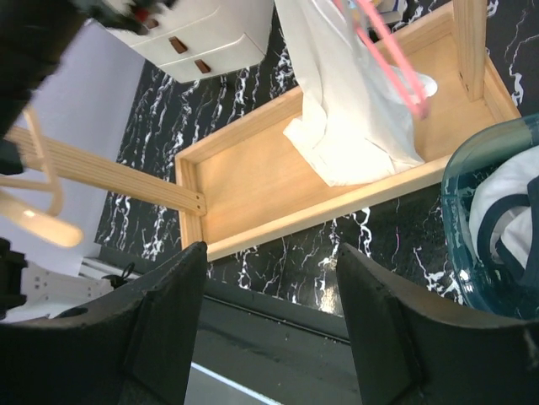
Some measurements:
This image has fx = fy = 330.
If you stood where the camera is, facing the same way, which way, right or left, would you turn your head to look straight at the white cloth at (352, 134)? right
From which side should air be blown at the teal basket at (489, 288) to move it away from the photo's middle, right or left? left
